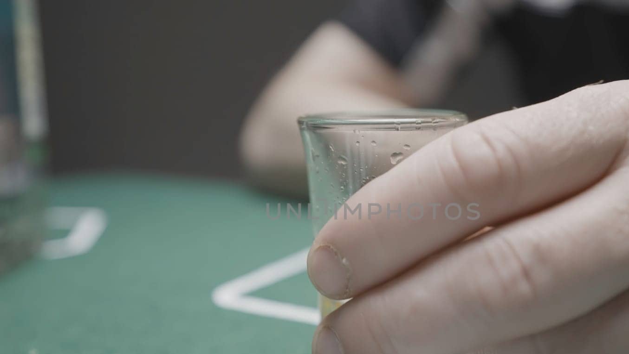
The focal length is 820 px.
What's the physical length of the glass rim? Reply in plain English. Answer: 41 millimetres, roughly.
Calculate the distance from the glass rim seen at (x=382, y=120) to the shot glass seen at (x=358, y=167). Reply in plain English. Answer: Roughly 13 millimetres.
